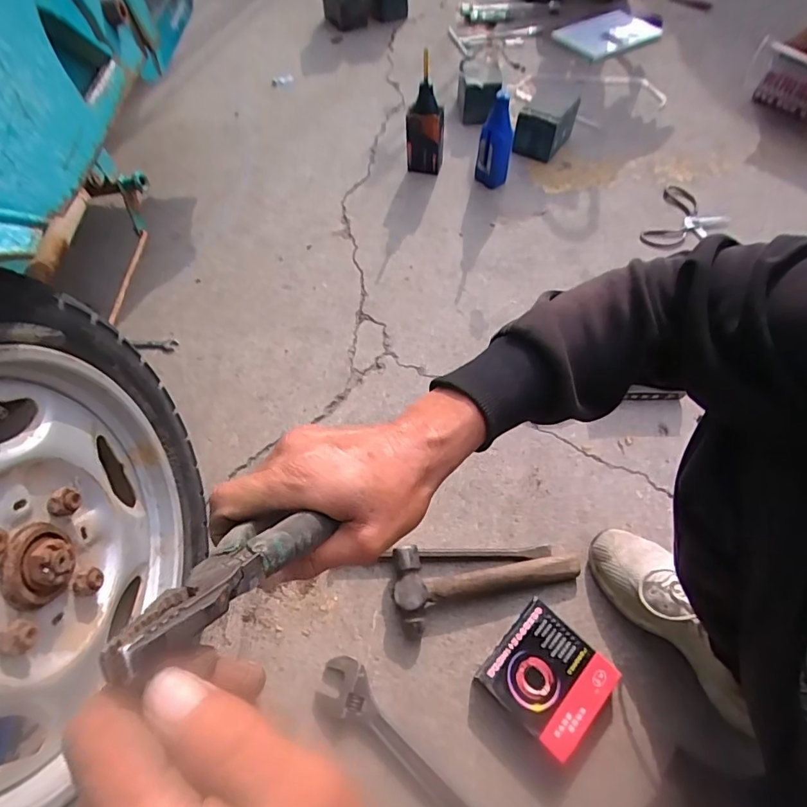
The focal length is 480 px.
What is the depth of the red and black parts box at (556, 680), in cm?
58.4
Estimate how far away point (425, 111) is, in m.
1.059
